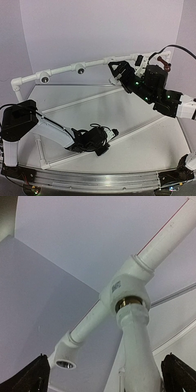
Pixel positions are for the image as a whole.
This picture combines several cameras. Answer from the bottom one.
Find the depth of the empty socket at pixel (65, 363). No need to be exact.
approx. 204 mm
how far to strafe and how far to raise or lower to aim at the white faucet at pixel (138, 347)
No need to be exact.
18 mm right; 23 mm up
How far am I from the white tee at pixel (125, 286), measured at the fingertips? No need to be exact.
approx. 67 mm
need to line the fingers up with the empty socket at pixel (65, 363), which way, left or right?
left
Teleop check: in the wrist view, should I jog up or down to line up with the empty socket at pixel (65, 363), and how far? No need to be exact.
105 mm down
